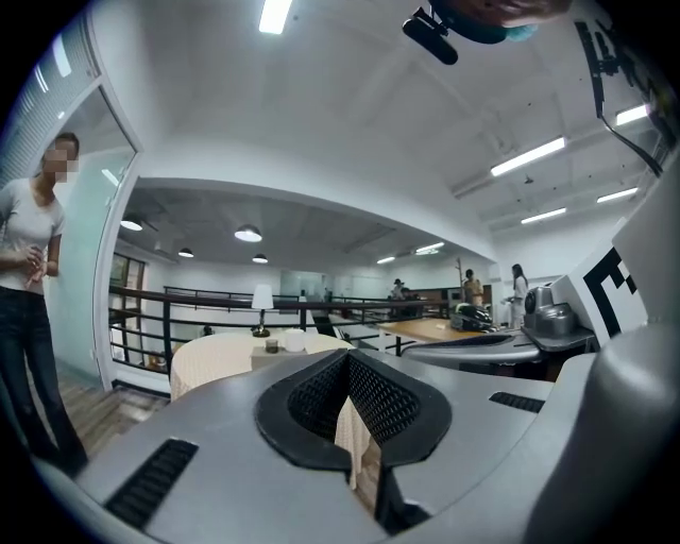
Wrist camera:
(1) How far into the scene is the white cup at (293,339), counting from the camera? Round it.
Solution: 0.6m
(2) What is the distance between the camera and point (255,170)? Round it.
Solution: 1.4m
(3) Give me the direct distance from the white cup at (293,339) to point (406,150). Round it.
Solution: 3.4m
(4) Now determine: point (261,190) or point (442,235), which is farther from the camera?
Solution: Point (442,235)
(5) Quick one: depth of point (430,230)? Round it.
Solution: 2.5m
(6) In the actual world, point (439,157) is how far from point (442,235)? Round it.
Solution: 1.6m
